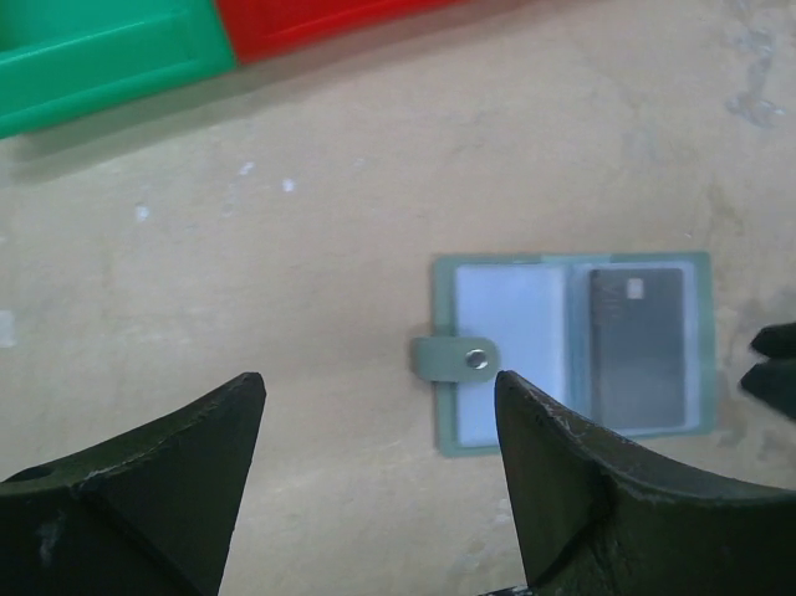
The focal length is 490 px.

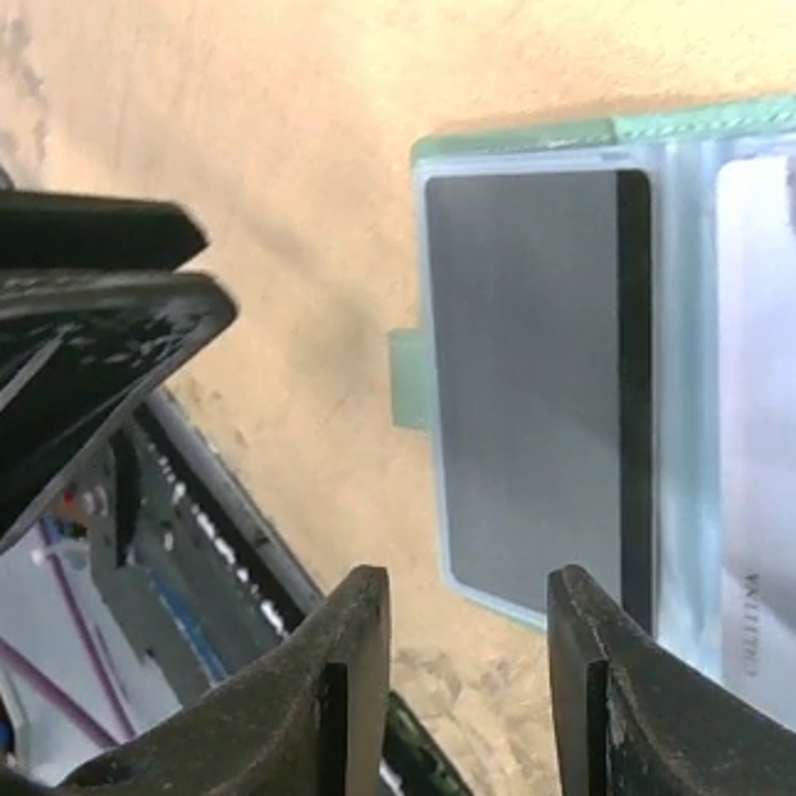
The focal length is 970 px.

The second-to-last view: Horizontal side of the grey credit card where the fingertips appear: left
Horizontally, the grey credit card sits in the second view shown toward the right.
